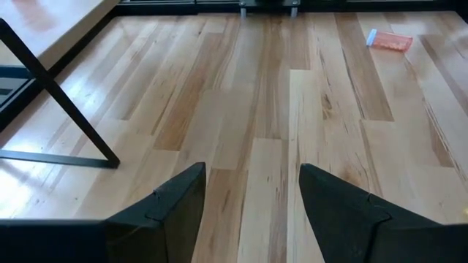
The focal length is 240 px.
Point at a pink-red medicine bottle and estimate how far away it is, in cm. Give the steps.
Position in the image: (381, 39)
Opposite edges: (368, 37), (411, 44)
Size in pixels = sqrt((411 - 368)^2 + (44 - 37)^2) = 44 px
Physical size ≈ 7.0 cm
Depth = focal length * physical size / size in pixels = 240 * 7.0 / 44 = 38.2 cm
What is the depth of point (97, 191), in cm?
26.5
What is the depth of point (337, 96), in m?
0.333
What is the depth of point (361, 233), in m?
0.065
